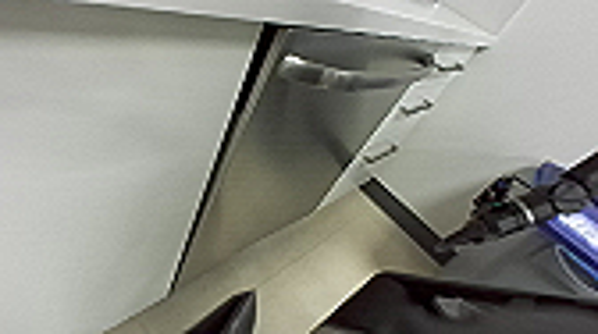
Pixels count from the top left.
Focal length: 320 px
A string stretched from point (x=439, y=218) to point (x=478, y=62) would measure 66.6 cm.
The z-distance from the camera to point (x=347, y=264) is 126.6 cm.
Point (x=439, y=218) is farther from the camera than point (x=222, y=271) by 40.2 cm.
